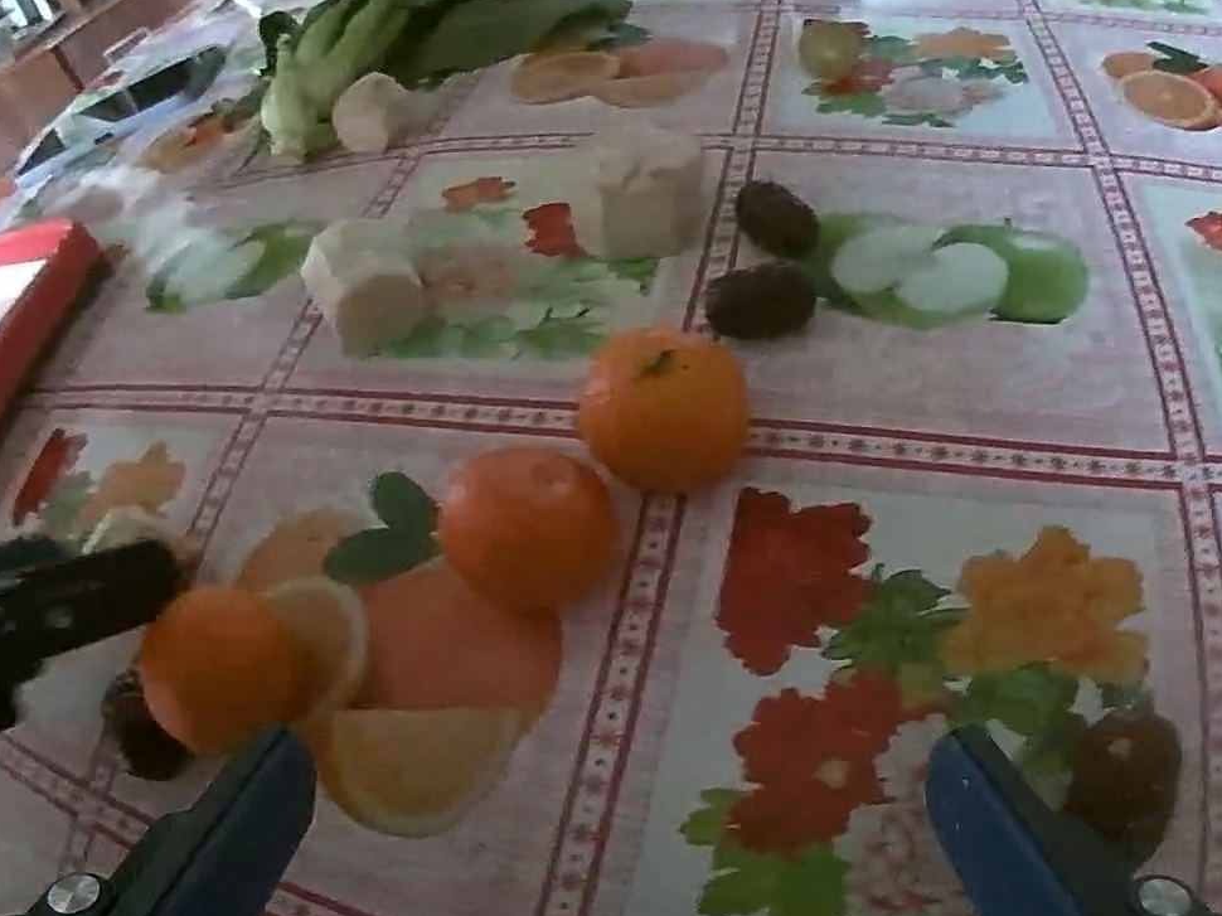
1. Down or up in the picture: which way must the orange at (525, 522) go to end up at the dark fruit at (1126, 755)?
Down.
2. In which direction, left or right, would the dark fruit at (1126, 755) need to slide to be horizontally centred in this wrist-camera image?
Left.
3. Quick check: is the orange at (525, 522) less than 5 cm wide? (yes/no)
Yes.
4. Is the orange at (525, 522) positioned on the right or on the left of the dark fruit at (1126, 755), as seen in the image?
Left.
